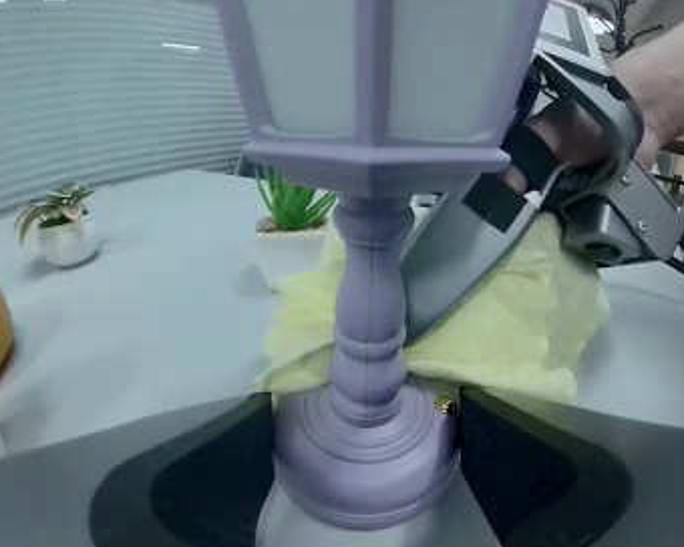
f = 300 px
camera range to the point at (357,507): 7.9 centimeters.
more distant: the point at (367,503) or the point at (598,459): The point at (367,503).
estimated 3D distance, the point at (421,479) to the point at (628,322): 21.1 centimeters.
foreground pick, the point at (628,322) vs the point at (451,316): The point at (451,316).
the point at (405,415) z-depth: 8.9 centimeters.
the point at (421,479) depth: 8.1 centimeters.
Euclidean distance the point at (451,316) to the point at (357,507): 7.0 centimeters.
